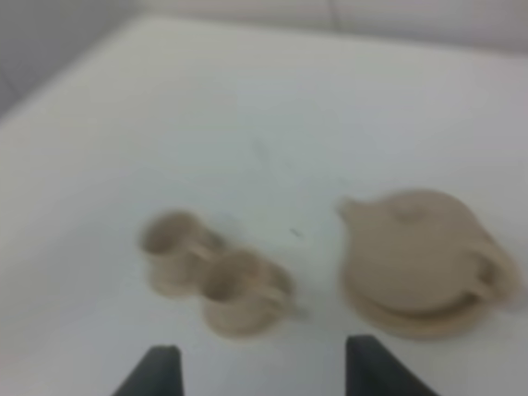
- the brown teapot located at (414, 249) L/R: Right
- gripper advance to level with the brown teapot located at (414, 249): 210 mm
